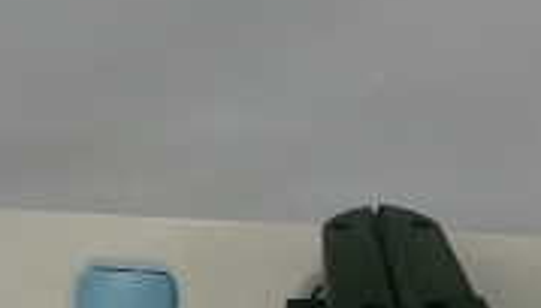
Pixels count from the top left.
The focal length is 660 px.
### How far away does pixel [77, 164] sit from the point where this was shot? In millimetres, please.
160mm

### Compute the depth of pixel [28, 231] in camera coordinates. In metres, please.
0.125m

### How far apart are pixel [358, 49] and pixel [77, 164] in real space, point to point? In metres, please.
0.071m

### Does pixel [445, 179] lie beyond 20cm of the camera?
no

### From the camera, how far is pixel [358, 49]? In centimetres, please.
15.2cm

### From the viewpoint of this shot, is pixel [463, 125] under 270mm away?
yes

